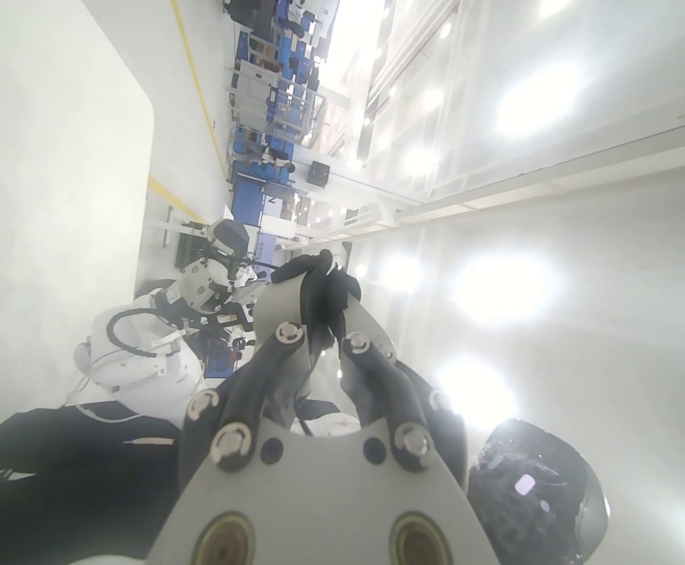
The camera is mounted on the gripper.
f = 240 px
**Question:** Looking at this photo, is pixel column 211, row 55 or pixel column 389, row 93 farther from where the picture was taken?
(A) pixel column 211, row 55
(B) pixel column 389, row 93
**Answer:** B

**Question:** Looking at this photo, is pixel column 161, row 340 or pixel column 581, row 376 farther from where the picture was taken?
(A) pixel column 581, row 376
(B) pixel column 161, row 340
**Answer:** A

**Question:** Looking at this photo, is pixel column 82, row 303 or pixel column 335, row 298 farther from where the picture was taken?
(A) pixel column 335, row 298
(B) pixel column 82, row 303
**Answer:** B

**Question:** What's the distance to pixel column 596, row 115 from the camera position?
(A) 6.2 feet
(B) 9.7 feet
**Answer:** B

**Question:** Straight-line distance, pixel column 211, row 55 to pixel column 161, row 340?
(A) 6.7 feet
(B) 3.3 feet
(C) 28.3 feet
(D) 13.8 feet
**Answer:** D

